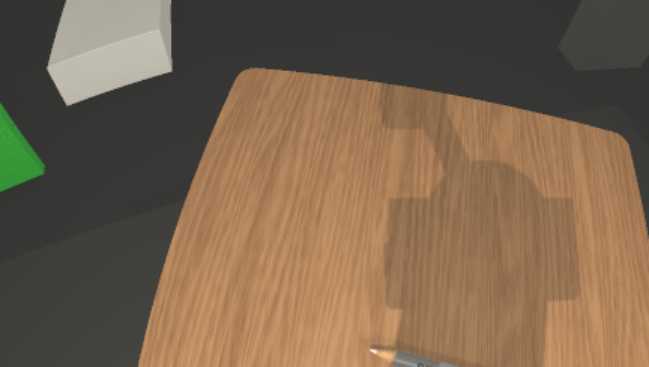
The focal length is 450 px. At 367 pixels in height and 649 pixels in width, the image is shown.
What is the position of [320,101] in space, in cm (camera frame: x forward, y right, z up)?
(44.0, -0.5, 8.0)

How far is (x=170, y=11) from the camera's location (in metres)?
2.045

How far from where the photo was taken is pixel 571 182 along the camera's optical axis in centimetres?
38.6

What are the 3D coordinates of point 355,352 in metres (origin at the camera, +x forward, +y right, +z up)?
(0.306, 0.019, -0.119)

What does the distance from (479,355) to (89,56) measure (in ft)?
5.865

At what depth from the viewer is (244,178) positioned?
39.2 centimetres

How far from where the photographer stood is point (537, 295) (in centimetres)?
32.4

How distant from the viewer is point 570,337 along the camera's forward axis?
0.994ft

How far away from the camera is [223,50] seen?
187.3 centimetres

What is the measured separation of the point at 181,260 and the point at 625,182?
1.396ft

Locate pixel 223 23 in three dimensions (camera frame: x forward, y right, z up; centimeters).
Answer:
(198.4, -48.6, 73.3)

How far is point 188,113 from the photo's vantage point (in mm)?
1674

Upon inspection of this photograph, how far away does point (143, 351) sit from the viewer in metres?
0.309

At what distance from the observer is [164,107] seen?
169.8 centimetres
